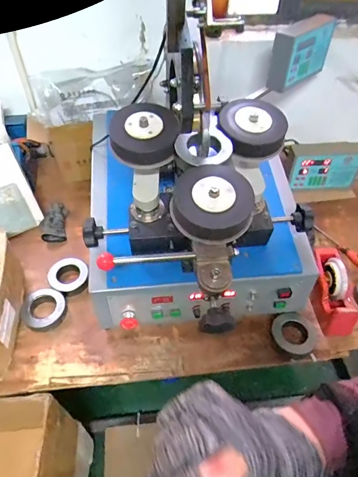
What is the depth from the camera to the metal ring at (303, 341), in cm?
86.3
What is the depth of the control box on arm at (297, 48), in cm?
103.3
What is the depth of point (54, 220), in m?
1.061
